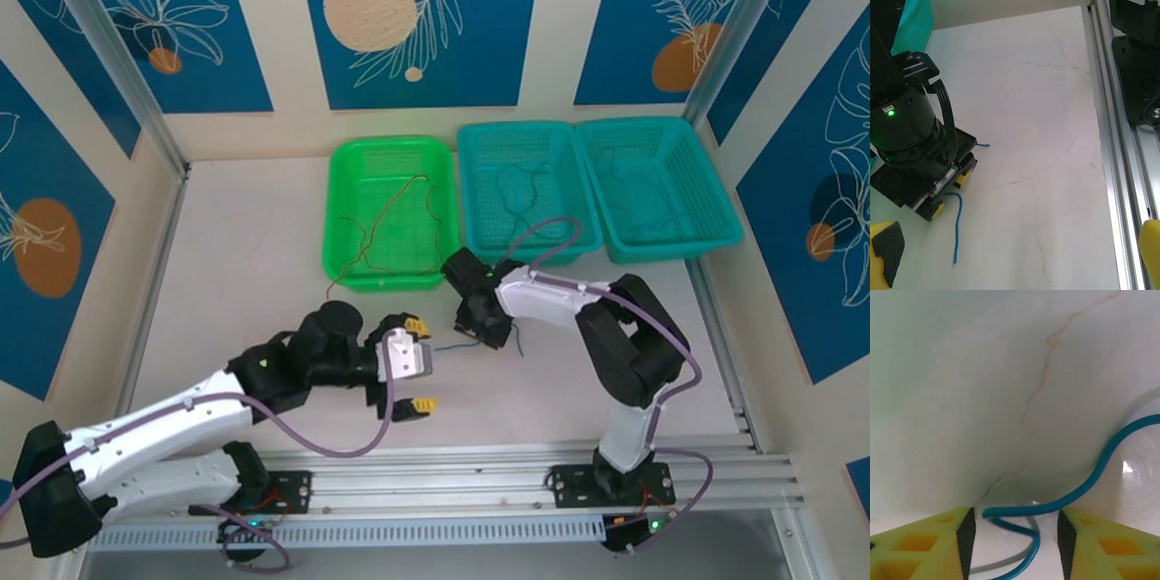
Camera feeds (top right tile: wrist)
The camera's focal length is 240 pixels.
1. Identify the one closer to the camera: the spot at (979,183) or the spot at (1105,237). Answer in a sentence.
The spot at (979,183) and the spot at (1105,237) differ in depth, and the closer of them is the spot at (1105,237).
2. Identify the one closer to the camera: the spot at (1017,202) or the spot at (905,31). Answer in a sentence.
The spot at (1017,202) and the spot at (905,31) differ in depth, and the closer of them is the spot at (1017,202).
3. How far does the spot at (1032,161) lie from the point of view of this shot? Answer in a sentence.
The camera is separated from the spot at (1032,161) by 33.4 cm.
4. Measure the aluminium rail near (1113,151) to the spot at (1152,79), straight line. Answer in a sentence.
A string stretched from the aluminium rail near (1113,151) to the spot at (1152,79) would measure 13.2 cm.
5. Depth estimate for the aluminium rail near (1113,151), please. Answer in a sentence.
The z-distance from the camera to the aluminium rail near (1113,151) is 32.0 cm.
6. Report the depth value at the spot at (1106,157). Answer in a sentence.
The distance from the camera to the spot at (1106,157) is 31.5 cm.
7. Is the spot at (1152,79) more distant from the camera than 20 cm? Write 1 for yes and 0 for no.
1
